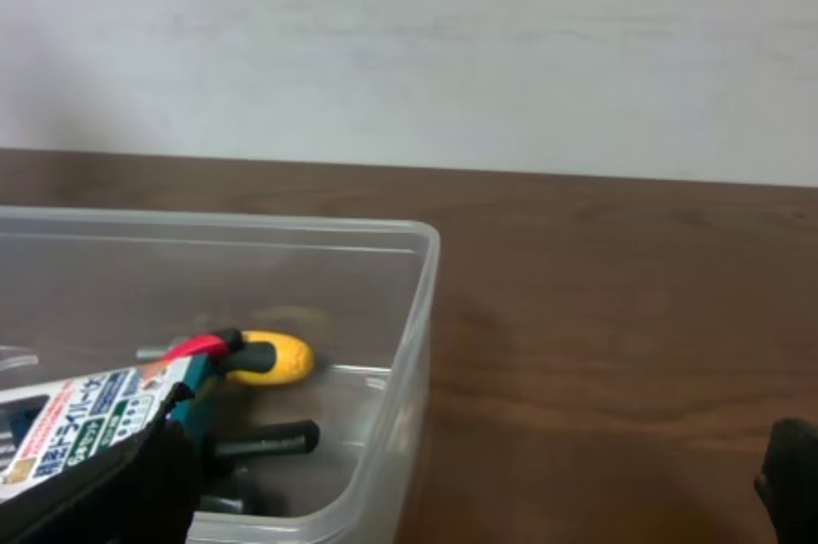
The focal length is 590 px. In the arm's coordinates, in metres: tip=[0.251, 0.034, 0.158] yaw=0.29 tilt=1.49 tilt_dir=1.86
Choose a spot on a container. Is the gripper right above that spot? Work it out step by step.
Container: pixel (40, 290)
Where the gripper would land: below the image
Offset right in the image ≈ -0.269 m
Offset up in the image ≈ 0.231 m
Image right, in the arm's axes = (cos(yaw), sin(yaw)) = (cos(0.29), sin(0.29)) = (0.958, 0.286)
Image up, in the arm's axes = (-sin(yaw), cos(yaw)) = (-0.286, 0.958)
Move = offset right * image right + offset up * image up = -0.269 * (0.958, 0.286) + 0.231 * (-0.286, 0.958) = (-0.324, 0.144) m
Goal = tip + move = (0.251, 0.034) + (-0.324, 0.144) = (-0.073, 0.178) m
Length of the move = sqrt((-0.324)^2 + 0.144^2) = 0.355 m
Lined up (within 0.02 m)? 0.355 >= 0.02, so no
